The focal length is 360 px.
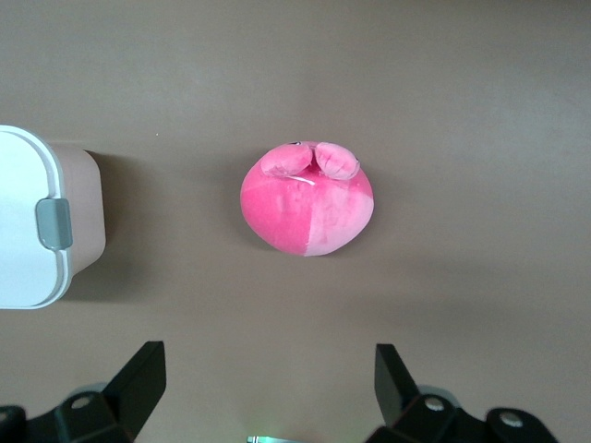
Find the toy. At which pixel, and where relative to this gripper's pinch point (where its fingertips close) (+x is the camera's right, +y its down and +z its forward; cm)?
(307, 208), offset (2.3, -7.8, 28.2)

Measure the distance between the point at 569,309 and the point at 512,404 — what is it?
0.654ft

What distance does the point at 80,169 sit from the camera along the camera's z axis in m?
0.509

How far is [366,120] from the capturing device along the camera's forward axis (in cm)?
55.6

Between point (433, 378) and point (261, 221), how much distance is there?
17.02 inches

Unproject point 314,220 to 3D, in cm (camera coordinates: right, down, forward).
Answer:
(2.1, -0.4, 44.9)

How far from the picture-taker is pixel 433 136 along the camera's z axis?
0.556m

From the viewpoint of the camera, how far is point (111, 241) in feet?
1.990

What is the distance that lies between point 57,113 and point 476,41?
0.661 m

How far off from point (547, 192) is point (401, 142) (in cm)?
24.9

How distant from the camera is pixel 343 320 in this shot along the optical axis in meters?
0.620

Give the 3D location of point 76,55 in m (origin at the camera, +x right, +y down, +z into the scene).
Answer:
(-0.345, -0.261, 0.551)

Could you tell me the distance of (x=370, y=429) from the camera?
2.160 ft

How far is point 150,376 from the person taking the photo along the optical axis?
13.9cm

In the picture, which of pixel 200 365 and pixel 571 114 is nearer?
pixel 571 114

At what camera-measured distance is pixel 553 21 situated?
52.0 cm

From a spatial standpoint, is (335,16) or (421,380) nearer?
(335,16)

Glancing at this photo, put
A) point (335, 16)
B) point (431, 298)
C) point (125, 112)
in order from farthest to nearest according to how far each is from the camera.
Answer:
1. point (431, 298)
2. point (125, 112)
3. point (335, 16)
